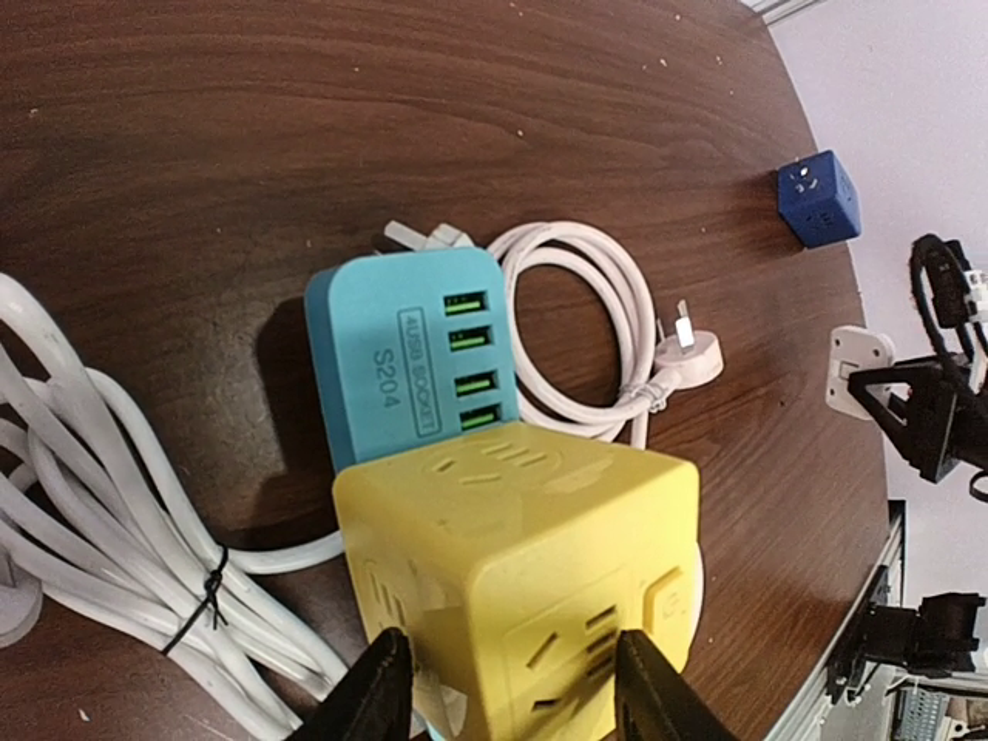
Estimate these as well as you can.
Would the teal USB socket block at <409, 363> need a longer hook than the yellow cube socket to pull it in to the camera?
Yes
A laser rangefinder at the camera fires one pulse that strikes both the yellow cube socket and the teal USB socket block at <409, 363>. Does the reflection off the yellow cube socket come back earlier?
Yes
